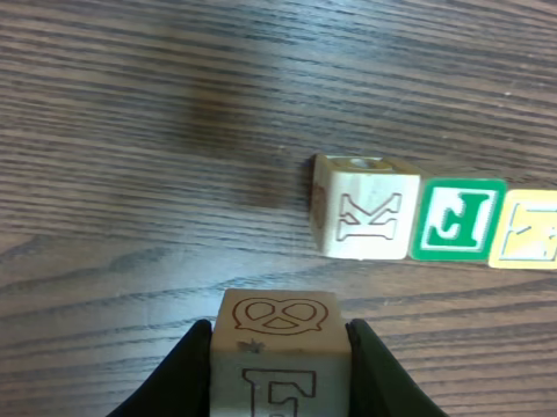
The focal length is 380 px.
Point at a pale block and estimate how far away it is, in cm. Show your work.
Location: (280, 351)
Edge pixels: (211, 353), (349, 353)
Apparent span = 349 - 211 = 138 px
Actual span: about 2.9 cm
Depth = focal length * actual span / apparent span = 380 * 2.9 / 138 = 8.0 cm
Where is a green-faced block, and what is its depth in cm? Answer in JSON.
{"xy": [461, 202], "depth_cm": 12.4}
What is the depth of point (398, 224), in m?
0.12
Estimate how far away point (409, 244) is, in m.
0.13
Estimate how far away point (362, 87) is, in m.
0.14
